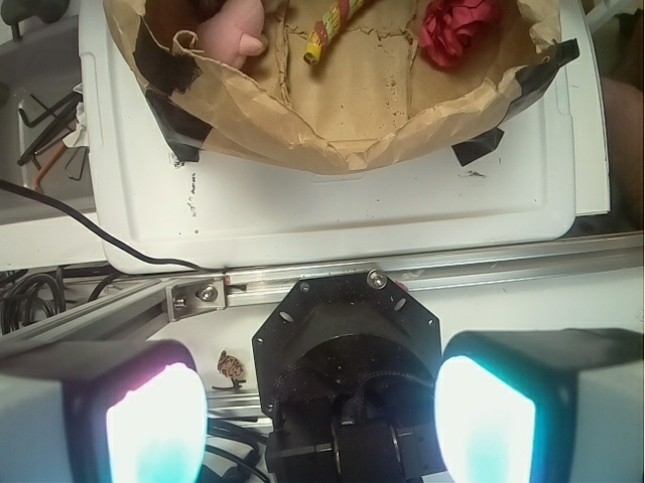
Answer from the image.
The depth of point (490, 17) is 23.5cm.
The white tray near (353, 201) lies at roughly 29.0cm from the camera.
Comparing how far point (486, 42) and point (582, 305) are from the camera, the nearer is point (486, 42).
The vector from point (486, 42) to the white tray near (353, 201) has a length of 16.7cm.
The distance between the lens and point (561, 304) is 29.2cm.
